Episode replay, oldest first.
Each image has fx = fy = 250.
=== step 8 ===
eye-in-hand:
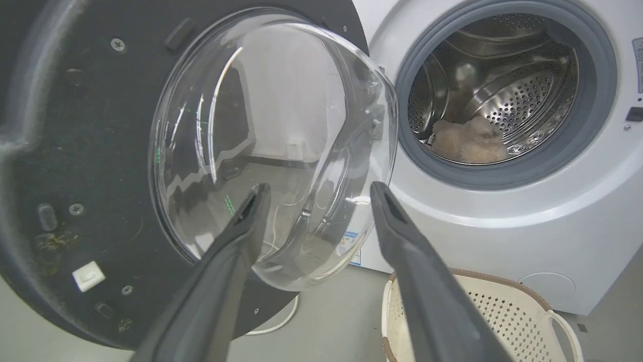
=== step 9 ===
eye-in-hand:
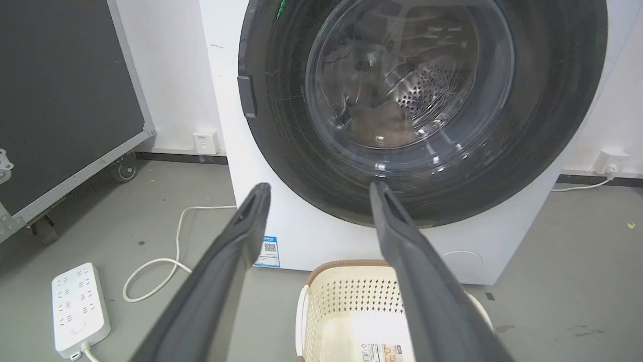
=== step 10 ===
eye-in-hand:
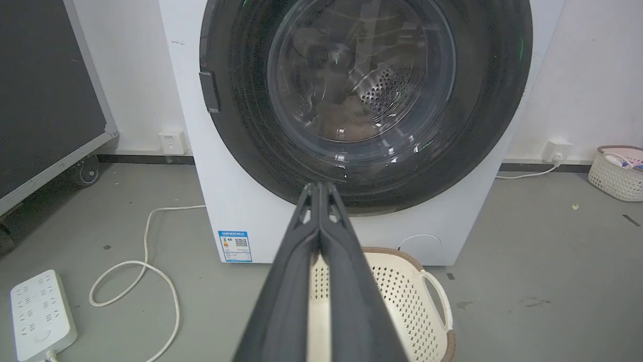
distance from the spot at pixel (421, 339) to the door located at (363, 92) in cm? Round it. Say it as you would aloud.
forty-seven centimetres
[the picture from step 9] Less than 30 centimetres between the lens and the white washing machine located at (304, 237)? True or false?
false
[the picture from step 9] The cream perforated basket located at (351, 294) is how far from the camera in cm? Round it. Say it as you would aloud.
fifty-five centimetres
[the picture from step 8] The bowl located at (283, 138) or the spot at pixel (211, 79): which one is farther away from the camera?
the bowl located at (283, 138)
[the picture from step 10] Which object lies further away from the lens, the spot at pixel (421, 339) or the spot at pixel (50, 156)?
the spot at pixel (50, 156)
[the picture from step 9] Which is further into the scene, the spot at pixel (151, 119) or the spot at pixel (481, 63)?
the spot at pixel (151, 119)
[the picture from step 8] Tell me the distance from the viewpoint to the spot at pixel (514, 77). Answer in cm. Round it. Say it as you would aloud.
sixty-seven centimetres
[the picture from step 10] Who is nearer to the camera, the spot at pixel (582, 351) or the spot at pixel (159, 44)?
the spot at pixel (582, 351)
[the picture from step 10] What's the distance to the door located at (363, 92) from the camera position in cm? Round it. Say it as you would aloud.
forty-five centimetres
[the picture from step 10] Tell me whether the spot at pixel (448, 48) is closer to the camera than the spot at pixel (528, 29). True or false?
false
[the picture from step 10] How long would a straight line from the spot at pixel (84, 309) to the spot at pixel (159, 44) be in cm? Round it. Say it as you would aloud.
eighty-five centimetres
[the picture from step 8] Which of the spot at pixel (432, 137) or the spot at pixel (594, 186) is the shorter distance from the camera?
the spot at pixel (594, 186)
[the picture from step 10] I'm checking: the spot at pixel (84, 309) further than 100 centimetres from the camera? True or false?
false
